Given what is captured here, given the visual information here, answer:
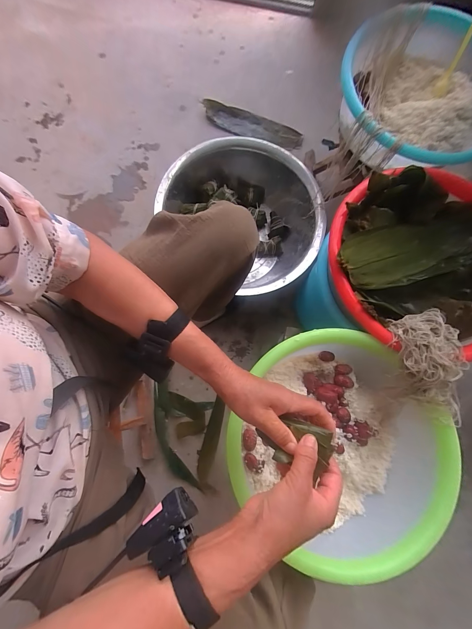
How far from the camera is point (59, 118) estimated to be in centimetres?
93.9

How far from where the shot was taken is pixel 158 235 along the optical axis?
1.199ft

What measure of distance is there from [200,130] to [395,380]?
41.18 inches

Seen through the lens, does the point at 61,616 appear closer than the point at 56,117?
Yes

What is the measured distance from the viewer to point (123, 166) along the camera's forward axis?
0.93m

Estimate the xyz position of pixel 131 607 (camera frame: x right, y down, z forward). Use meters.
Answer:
(-0.091, 0.251, 0.207)

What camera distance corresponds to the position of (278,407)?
312 mm

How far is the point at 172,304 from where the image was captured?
0.32 m

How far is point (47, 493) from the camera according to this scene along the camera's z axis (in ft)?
0.80

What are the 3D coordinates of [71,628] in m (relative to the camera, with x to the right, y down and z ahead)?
(-0.139, 0.265, 0.196)

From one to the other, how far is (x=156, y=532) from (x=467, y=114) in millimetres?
978

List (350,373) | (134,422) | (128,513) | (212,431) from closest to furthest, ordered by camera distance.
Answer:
(128,513) < (350,373) < (134,422) < (212,431)

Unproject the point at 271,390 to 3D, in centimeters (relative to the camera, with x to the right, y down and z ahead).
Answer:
(3.7, 9.1, 31.8)

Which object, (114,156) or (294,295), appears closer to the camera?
(294,295)

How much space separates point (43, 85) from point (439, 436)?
1606mm

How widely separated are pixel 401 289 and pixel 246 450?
42.1cm

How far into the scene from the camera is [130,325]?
11.91 inches

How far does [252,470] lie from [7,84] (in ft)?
5.05

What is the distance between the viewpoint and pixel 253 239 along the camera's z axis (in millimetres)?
374

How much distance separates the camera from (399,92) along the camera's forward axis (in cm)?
75.4

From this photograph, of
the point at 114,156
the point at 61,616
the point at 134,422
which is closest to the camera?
the point at 61,616

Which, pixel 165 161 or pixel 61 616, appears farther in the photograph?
pixel 165 161

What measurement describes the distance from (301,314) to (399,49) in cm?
66.5
